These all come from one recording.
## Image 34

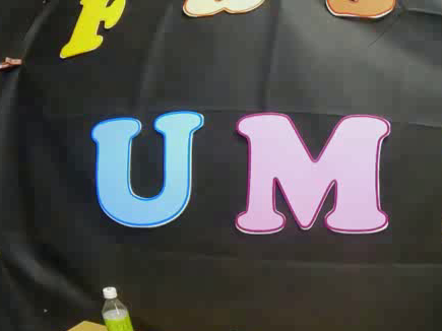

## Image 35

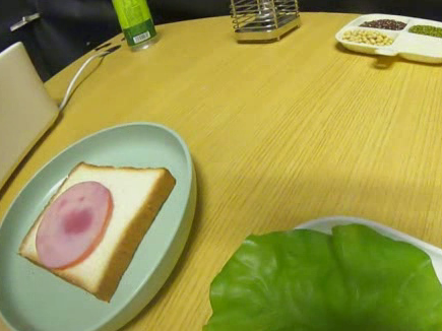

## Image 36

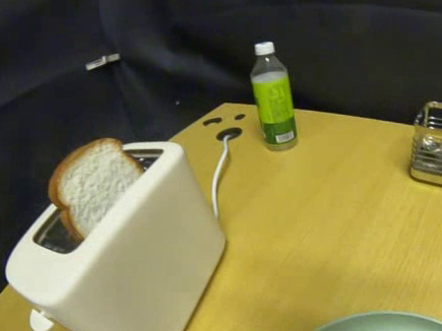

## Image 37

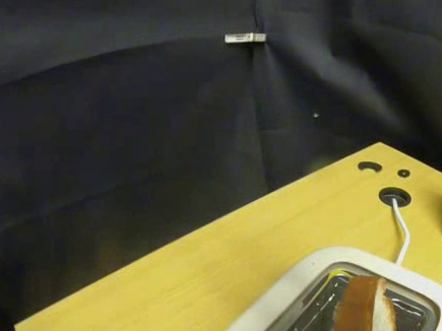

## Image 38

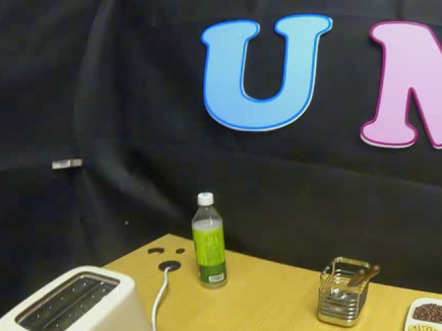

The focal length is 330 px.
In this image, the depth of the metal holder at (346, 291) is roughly 0.47 m.
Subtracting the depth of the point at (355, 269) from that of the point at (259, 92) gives 0.24 m.
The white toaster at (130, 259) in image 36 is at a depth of 0.26 m.
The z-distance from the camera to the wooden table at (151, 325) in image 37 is 0.35 m.
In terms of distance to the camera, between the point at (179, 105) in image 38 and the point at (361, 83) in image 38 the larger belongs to the point at (179, 105) in image 38.
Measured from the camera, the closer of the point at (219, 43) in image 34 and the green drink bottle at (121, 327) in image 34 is the green drink bottle at (121, 327) in image 34.
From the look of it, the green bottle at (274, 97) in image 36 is 0.53 m from the camera.
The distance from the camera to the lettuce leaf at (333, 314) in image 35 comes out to 0.13 m.
